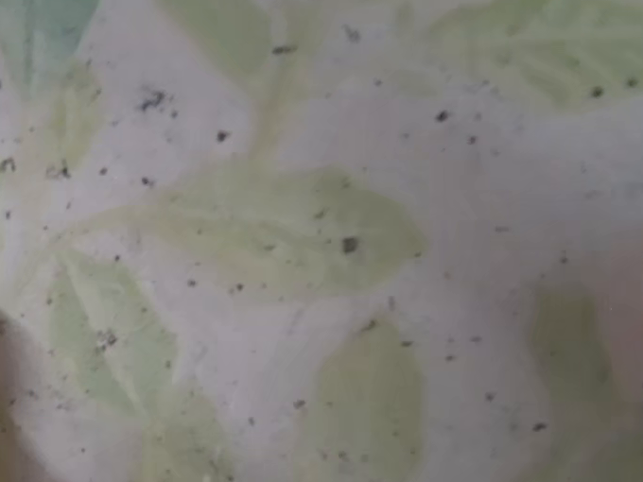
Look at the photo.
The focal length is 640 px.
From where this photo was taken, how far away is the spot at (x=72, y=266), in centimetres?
Approx. 13 cm
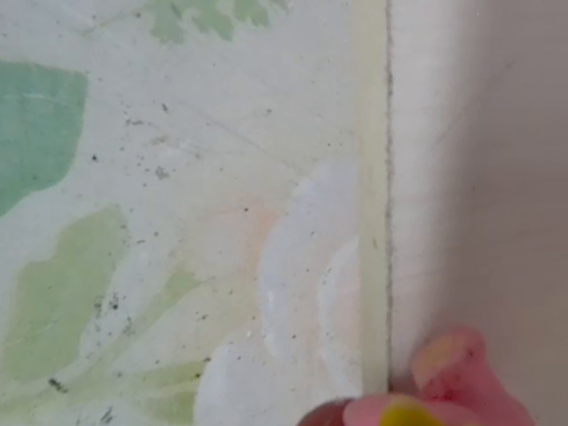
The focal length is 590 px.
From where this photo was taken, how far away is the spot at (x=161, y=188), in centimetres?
Approx. 16 cm
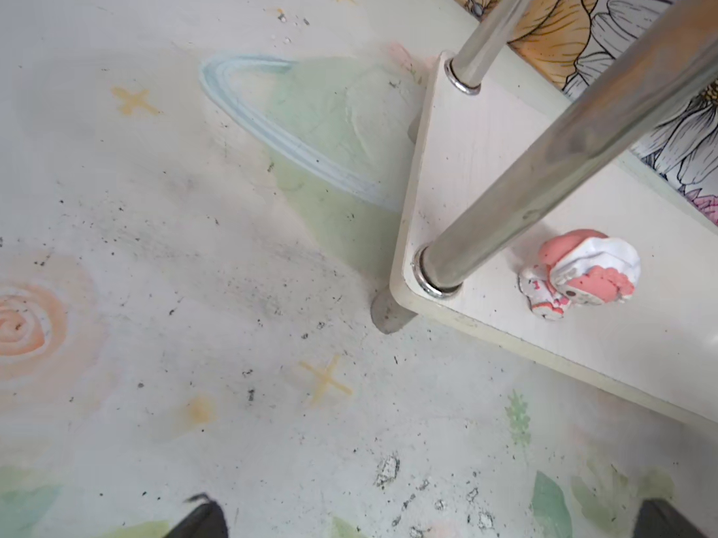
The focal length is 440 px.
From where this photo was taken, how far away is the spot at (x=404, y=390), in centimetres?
Approx. 27 cm
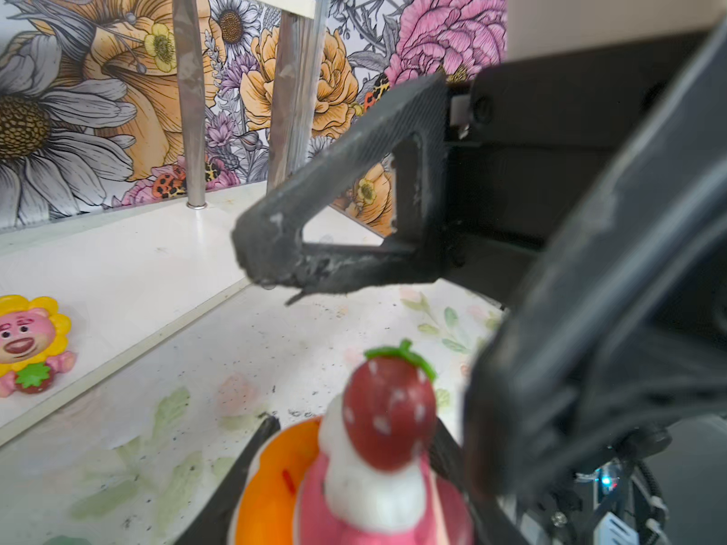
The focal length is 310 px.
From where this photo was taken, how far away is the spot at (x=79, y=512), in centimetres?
Approx. 24 cm
